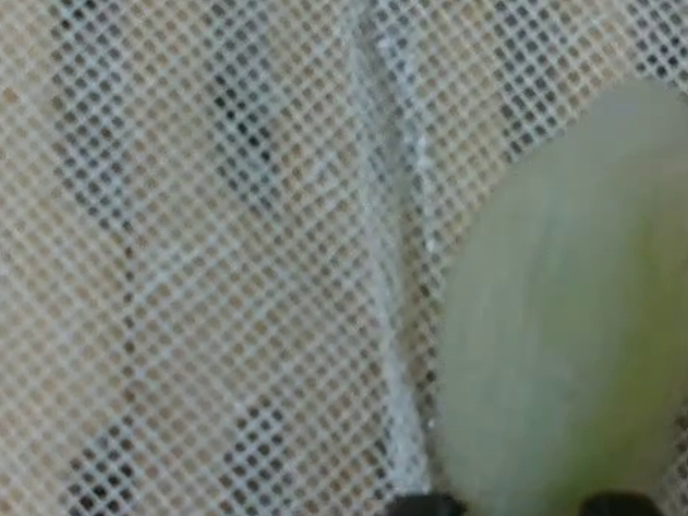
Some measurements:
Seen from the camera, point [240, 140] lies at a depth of 0.128 meters.
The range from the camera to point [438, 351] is 0.125 meters.
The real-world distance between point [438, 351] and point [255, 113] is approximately 0.028 meters.
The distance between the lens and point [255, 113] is 0.128 meters.
